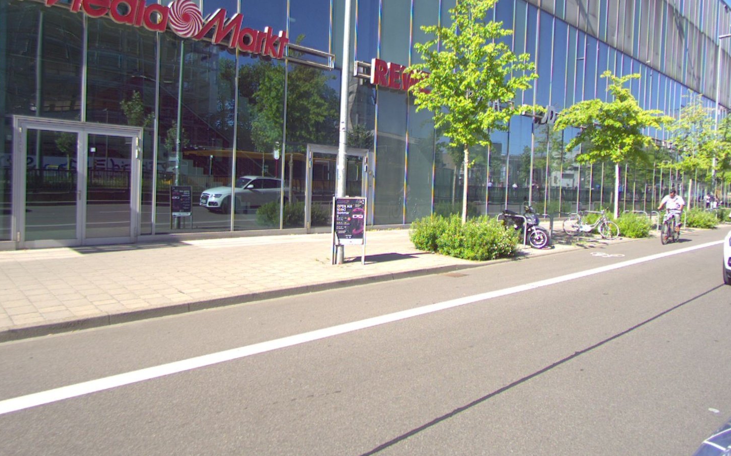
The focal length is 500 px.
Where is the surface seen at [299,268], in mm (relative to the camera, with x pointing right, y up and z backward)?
(-1171, -689, -8871)

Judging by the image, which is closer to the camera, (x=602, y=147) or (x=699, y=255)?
(x=699, y=255)

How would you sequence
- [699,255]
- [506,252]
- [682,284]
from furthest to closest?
[699,255]
[506,252]
[682,284]

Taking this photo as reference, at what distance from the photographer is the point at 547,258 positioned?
491 inches

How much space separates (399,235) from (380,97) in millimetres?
4294

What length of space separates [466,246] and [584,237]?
701 centimetres

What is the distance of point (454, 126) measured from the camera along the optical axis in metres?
13.3

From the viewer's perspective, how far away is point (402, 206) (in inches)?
660

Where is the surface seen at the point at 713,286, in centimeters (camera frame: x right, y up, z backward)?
(577, -91, -913)

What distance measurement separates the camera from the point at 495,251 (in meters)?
12.0

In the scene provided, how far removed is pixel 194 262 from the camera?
8743 mm

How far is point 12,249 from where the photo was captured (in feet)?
28.7

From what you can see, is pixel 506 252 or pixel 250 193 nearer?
pixel 506 252

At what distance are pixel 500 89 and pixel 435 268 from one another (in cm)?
443

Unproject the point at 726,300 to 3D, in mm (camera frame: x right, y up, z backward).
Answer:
(5192, -987, -7928)

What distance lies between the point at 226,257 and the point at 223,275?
141cm

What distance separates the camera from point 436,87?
521 inches

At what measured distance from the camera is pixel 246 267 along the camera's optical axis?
861cm

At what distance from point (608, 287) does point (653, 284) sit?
100 cm

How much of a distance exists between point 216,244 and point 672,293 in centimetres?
835

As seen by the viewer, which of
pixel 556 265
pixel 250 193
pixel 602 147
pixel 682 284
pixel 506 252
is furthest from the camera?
pixel 250 193

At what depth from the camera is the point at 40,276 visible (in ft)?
22.7

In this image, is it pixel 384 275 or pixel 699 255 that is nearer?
pixel 384 275
